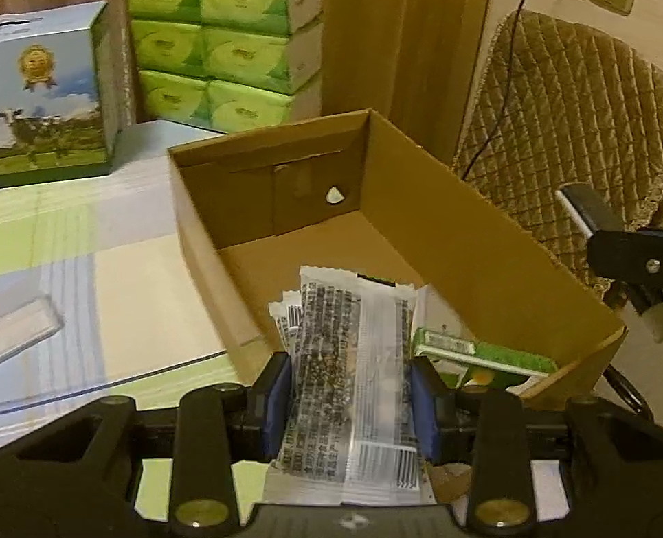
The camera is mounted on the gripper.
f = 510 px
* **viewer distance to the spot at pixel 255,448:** 4.1 inches
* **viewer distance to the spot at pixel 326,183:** 21.2 inches
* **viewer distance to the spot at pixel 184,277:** 19.5 inches
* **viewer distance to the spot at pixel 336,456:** 5.1 inches
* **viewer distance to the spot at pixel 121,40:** 25.9 inches
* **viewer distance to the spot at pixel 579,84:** 27.6 inches
